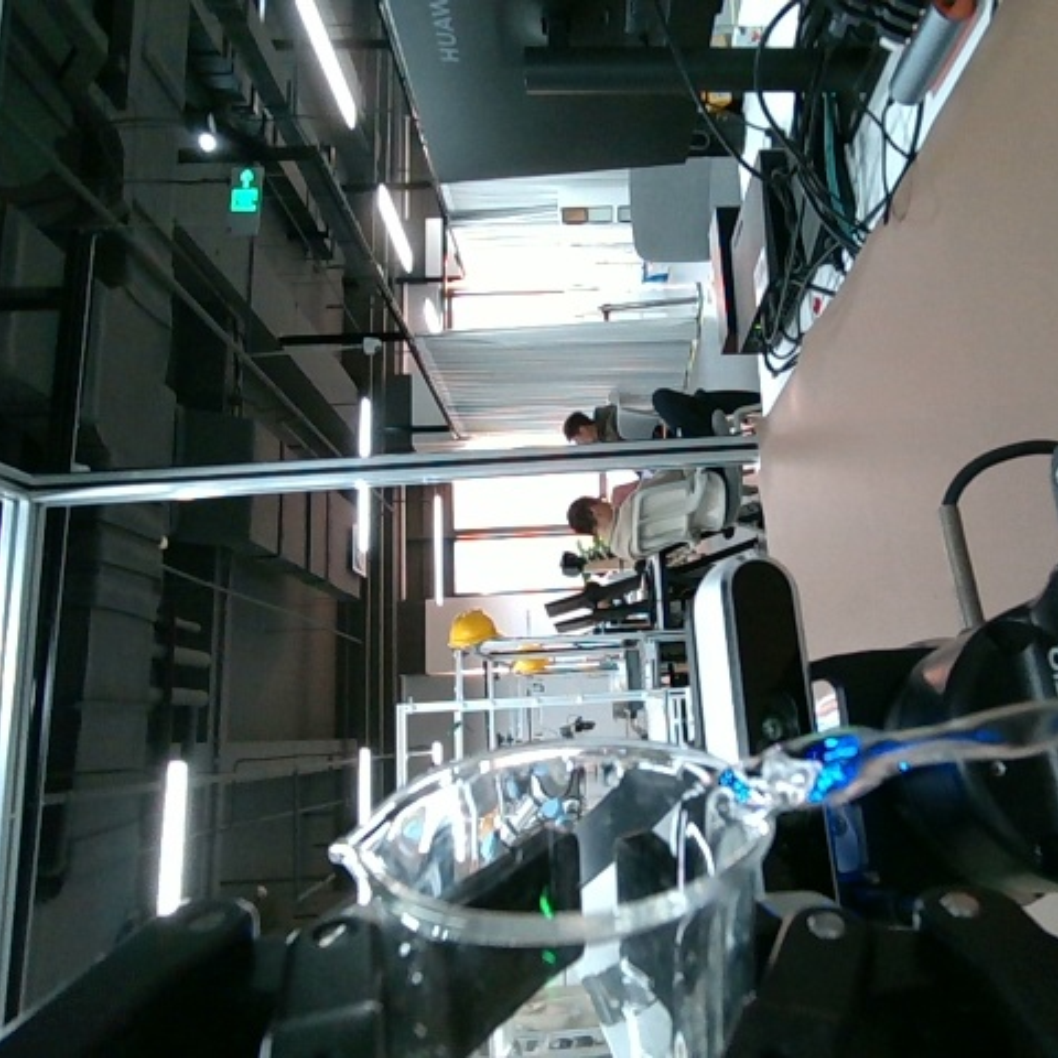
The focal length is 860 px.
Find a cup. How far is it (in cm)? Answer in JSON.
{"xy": [558, 891], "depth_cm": 13.6}
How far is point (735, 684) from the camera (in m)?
0.24
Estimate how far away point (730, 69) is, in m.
0.80
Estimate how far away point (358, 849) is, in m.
0.12
